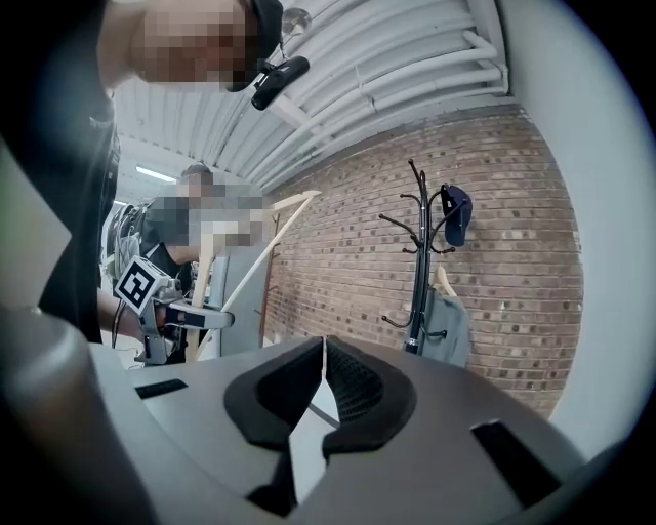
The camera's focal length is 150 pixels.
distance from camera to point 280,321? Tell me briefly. Close to 162 cm.
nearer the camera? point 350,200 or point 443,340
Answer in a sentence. That's point 443,340.
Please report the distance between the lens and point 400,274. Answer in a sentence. Point 400,274 sits about 90 cm away.
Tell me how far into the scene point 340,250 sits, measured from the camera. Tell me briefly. Close to 125 cm.
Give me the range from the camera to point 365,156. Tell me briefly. Roughly 125 cm from the viewpoint.
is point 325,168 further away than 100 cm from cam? yes
